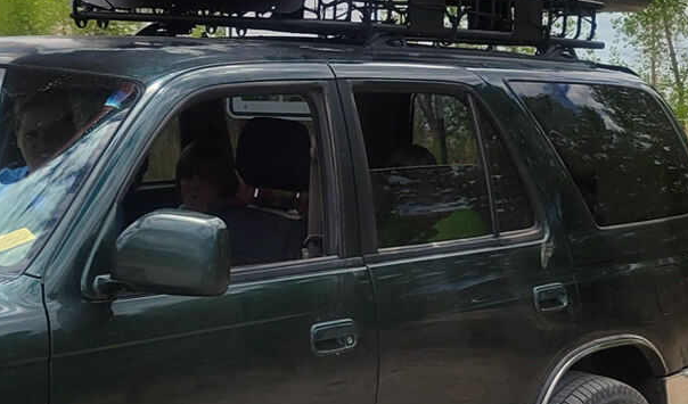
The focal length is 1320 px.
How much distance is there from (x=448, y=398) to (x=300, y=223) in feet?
2.21

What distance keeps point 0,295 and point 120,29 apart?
280 inches

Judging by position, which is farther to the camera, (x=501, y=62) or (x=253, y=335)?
(x=501, y=62)

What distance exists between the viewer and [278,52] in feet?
12.7

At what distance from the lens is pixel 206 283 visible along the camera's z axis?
2.92 m

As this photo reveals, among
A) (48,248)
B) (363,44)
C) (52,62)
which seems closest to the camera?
(48,248)

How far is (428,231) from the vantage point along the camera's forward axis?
4013 millimetres

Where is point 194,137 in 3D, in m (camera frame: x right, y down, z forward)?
(-0.47, -0.20, 4.12)

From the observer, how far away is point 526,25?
512 centimetres

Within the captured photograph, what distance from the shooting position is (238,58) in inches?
147

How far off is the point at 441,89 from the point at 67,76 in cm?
127

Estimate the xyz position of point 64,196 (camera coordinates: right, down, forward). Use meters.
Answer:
(-0.67, -0.01, 3.14)

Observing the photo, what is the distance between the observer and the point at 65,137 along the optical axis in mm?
3348

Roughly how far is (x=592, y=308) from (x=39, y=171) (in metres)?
2.07

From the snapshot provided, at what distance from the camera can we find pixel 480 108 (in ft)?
14.3

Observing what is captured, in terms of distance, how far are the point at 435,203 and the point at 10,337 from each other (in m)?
1.61

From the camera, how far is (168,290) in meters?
2.95

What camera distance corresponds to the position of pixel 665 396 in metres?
4.96

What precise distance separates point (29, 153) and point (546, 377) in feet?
6.22

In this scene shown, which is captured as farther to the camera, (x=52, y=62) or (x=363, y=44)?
(x=363, y=44)

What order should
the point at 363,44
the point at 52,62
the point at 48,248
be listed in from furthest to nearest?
the point at 363,44 > the point at 52,62 > the point at 48,248

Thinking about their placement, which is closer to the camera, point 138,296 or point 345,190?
point 138,296

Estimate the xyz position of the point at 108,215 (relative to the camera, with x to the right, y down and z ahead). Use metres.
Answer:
(-0.56, 0.03, 3.12)
